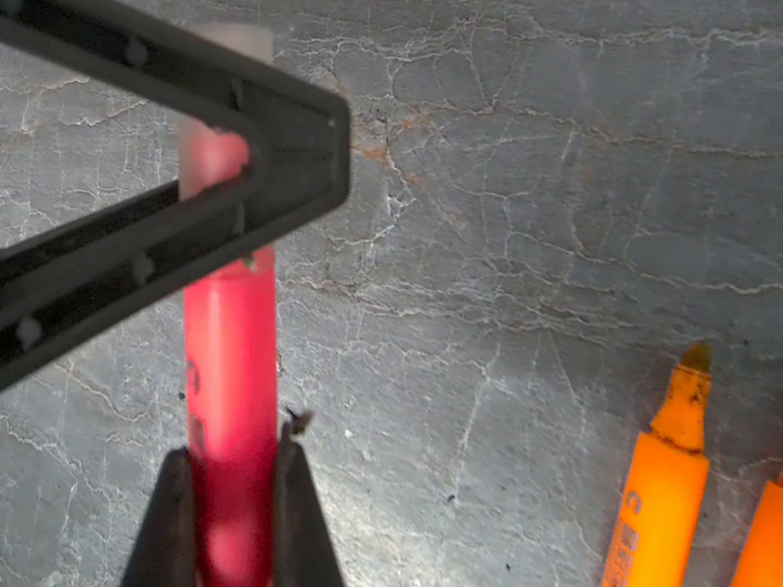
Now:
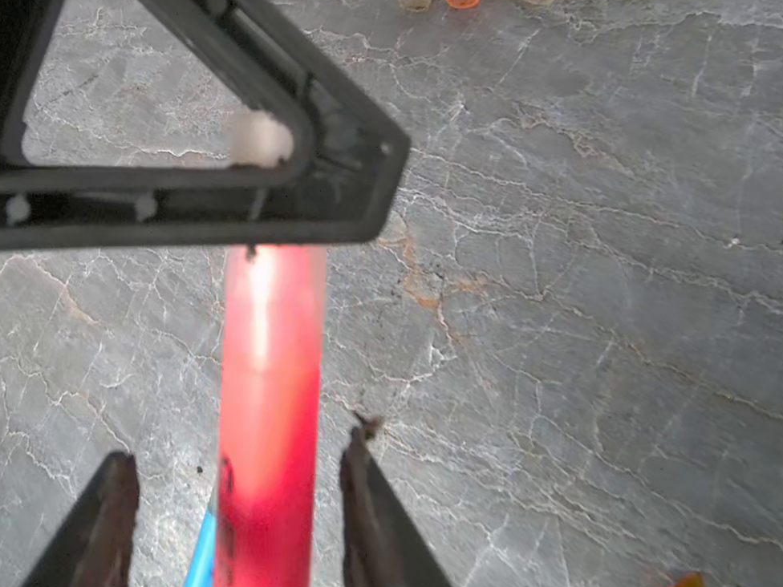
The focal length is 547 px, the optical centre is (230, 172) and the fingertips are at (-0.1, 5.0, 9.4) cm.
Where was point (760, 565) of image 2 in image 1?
[765, 313]
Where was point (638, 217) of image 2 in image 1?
out of view
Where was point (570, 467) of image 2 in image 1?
[553, 276]
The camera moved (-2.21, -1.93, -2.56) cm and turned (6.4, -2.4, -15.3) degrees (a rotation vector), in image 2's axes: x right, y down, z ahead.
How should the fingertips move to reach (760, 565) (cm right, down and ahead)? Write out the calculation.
Same point in image 1: (765, 313)
Lens distortion: small, but non-square pixels can throw off triangulation
Depth ≈ 15.9 cm
Right of the camera ≈ 15.4 cm
Down from the camera ≈ 10.8 cm
From the fingertips = (right, down, depth) - fingertips = (15.4, 10.8, 15.9) - (-0.1, 5.0, 9.4) = (15.5, 5.8, 6.5) cm
Between the fingers? no
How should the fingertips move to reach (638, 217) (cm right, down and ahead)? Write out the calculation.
Same point in image 1: out of view, so can't triangulate
Depth ≈ 20.2 cm
Right of the camera = (x - centre x) * depth / focal length = (638 - 230) * 20.2 / 547 = 15.1 cm
Down from the camera = (y - centre y) * depth / focal length = (217 - 172) * 20.2 / 547 = 1.7 cm
From the fingertips = (right, down, depth) - fingertips = (15.1, 1.7, 20.2) - (-0.1, 5.0, 9.4) = (15.2, -3.3, 10.8) cm
Between the fingers? no
